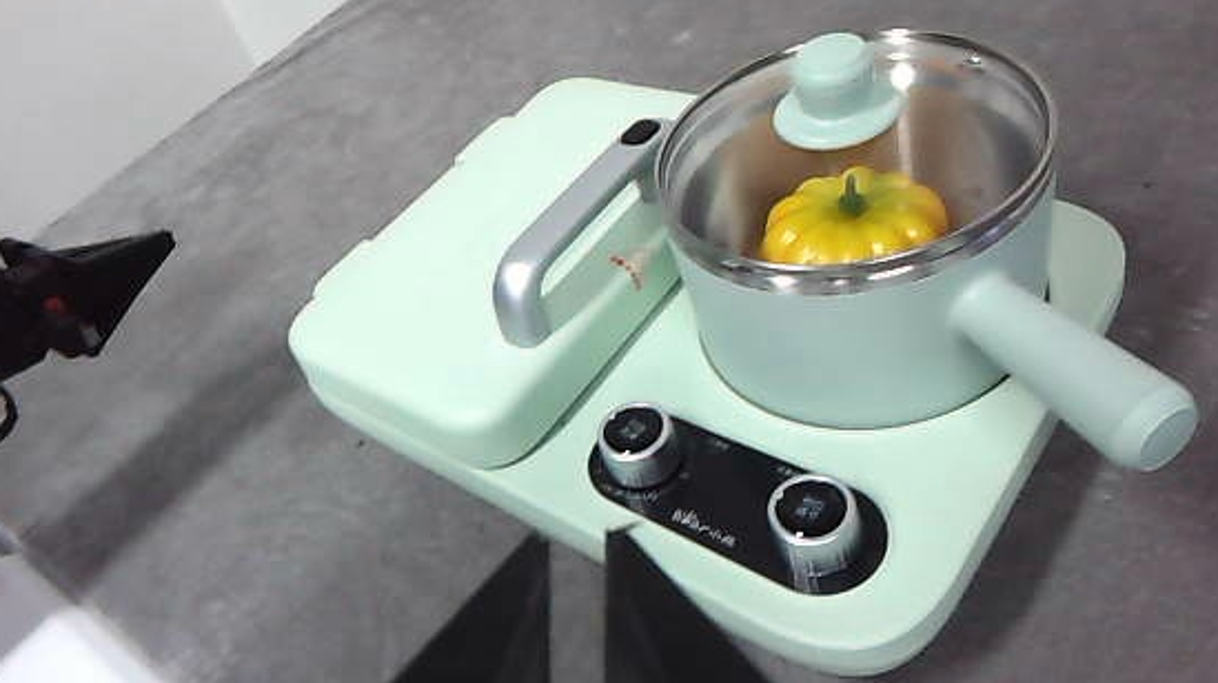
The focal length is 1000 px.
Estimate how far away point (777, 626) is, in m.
0.367
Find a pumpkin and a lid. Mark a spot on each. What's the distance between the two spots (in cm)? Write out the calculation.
Pumpkin: pixel (857, 218), depth ≈ 43.1 cm
Lid: pixel (857, 134), depth ≈ 38.2 cm
Difference across the image ≈ 3.0 cm
Depth difference = 43.1 - 38.2 = 4.9 cm
Distance = sqrt(difference across the image^2 + depth difference^2) = sqrt(3.0^2 + 4.9^2) = 5.7 cm
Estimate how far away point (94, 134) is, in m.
1.526
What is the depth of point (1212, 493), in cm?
41.1
